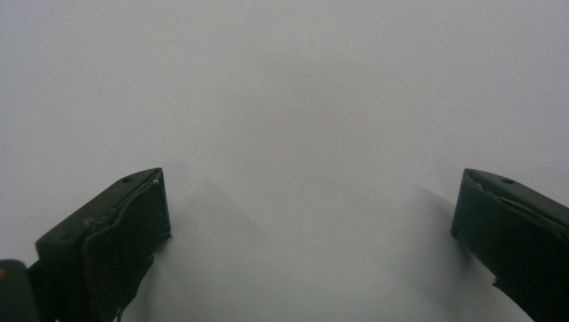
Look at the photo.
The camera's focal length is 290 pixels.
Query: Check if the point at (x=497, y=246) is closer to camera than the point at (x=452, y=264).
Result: Yes.
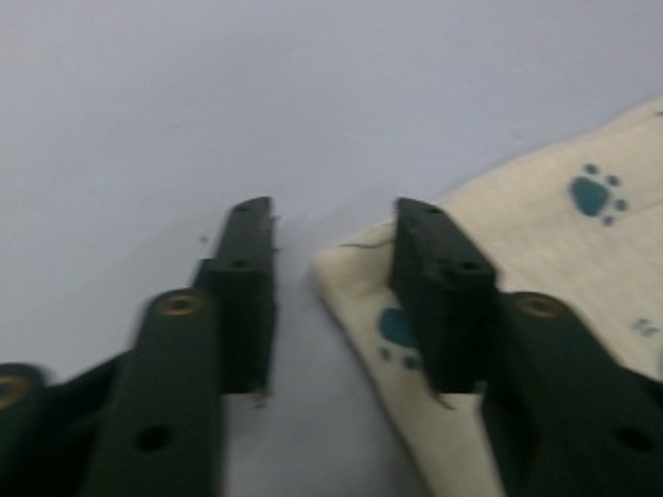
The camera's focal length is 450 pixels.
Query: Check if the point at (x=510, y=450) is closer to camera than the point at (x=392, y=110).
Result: Yes.
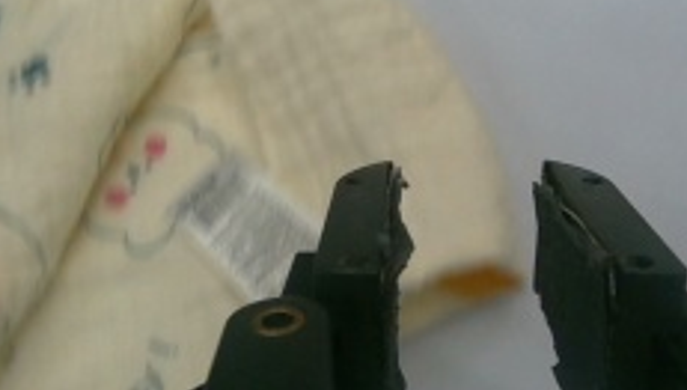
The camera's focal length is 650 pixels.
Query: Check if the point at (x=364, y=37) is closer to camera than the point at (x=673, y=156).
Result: No.
